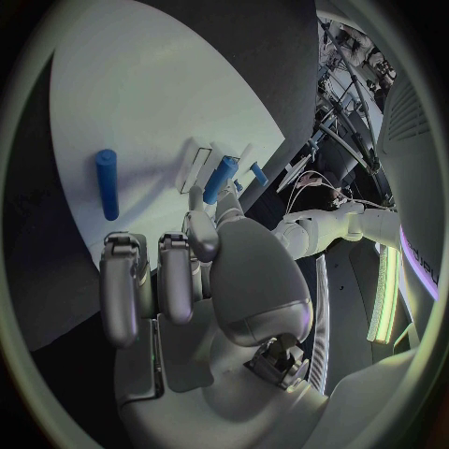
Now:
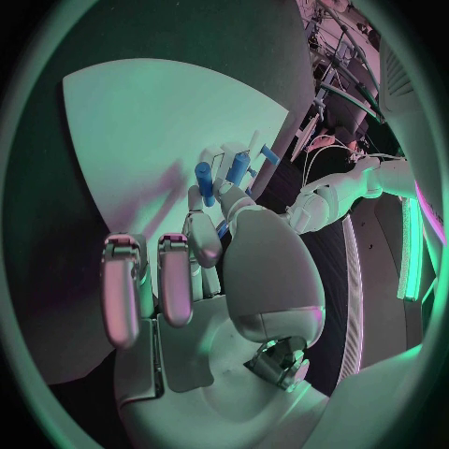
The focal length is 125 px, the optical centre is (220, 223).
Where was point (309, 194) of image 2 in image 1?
[290, 222]
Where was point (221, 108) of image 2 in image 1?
[219, 99]
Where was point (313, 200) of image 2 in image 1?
[294, 229]
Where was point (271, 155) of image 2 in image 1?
[261, 176]
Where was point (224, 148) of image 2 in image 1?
[214, 145]
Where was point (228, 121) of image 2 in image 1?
[223, 118]
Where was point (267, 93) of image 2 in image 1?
[269, 108]
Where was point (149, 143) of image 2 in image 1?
[130, 102]
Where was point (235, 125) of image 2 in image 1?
[229, 127]
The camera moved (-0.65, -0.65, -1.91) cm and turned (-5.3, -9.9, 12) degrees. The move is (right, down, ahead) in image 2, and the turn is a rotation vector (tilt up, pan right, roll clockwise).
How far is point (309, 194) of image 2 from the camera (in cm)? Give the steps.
Same point in image 1: (290, 222)
Lens distortion: too large to triangulate
Estimated depth ≈ 29.3 cm
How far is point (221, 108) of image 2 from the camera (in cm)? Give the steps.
Same point in image 1: (219, 99)
Lens distortion: too large to triangulate
Estimated depth ≈ 10.5 cm
